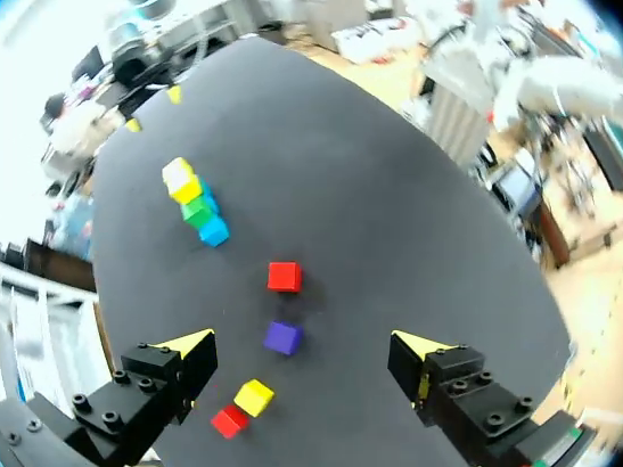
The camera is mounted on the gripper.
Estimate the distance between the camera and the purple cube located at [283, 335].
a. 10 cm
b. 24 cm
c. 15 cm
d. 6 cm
b. 24 cm
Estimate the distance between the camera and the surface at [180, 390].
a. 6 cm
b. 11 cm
a. 6 cm
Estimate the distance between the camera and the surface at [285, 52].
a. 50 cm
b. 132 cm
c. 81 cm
a. 50 cm
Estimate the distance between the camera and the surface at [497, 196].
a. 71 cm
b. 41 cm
a. 71 cm
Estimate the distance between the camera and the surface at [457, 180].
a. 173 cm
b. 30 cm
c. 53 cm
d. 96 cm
b. 30 cm
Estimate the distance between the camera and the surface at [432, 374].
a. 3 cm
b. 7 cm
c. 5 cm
b. 7 cm
